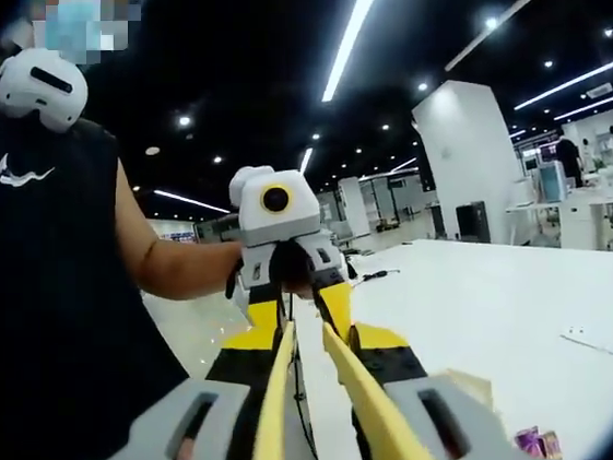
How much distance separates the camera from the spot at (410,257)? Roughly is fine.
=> 56in
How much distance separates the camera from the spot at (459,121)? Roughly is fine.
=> 89in
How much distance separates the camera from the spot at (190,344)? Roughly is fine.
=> 103in
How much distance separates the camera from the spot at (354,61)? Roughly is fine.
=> 83in
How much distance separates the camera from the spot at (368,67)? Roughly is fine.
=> 87in
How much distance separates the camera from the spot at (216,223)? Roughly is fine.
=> 247in
